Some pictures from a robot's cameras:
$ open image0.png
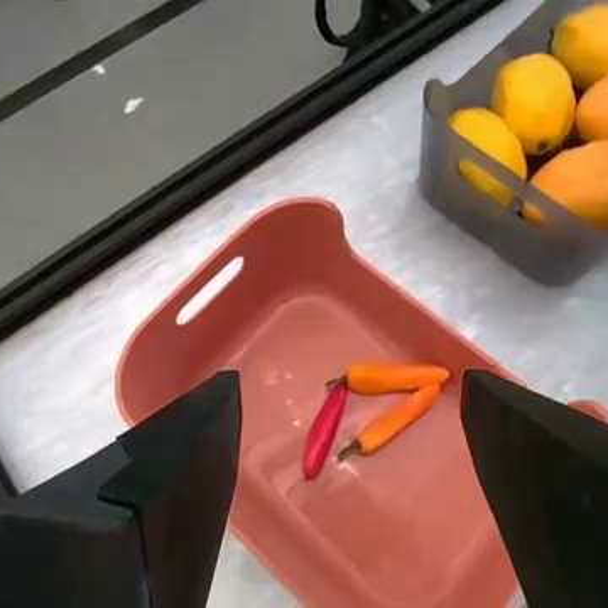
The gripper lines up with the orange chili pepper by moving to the right.
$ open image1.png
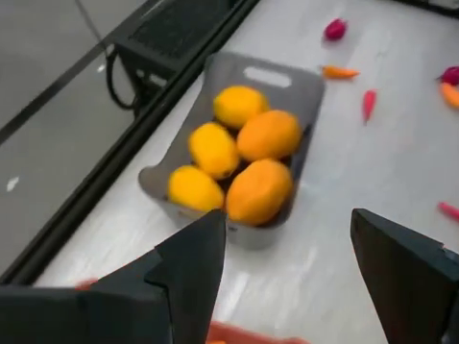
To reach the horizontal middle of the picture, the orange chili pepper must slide left.
